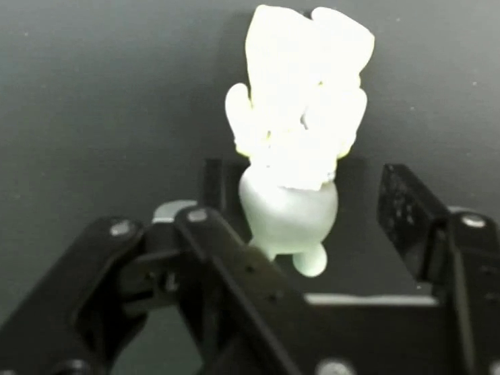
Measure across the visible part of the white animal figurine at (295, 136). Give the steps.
Real size ~ 4.3 cm
Endpoints: (228, 120), (349, 150)
Size in pixels = sqrt((349 - 228)**2 + (150 - 120)**2) = 125 px
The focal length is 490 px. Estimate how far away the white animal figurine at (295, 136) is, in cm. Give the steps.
Distance = focal length * real size / size in pixels = 490 * 4.3 / 125 = 16.9 cm
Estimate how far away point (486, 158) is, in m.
0.18
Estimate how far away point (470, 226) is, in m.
0.12
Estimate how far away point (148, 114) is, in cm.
18.2
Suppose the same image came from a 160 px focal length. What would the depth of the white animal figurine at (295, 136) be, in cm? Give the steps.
Distance = focal length * real size / size in pixels = 160 * 4.3 / 125 = 5.5 cm
